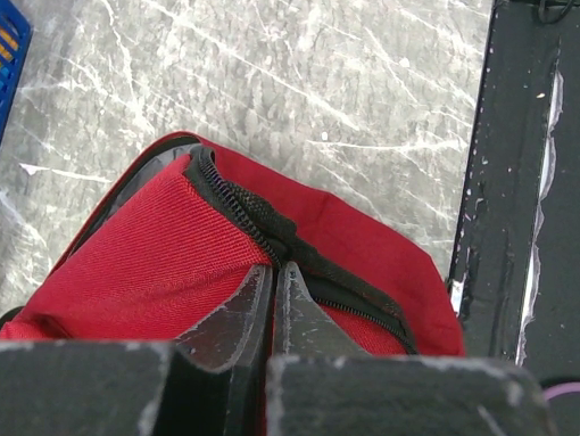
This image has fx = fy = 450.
[INFO] point [98, 198] range from camera: 43.6 cm.
[INFO] point [90, 286] rearward offset from point [239, 334]: 12.7 cm.
[INFO] point [129, 309] depth value: 20.7 cm.
[INFO] point [403, 159] camera range: 41.1 cm.
[INFO] depth reading for point [133, 0]: 47.4 cm.
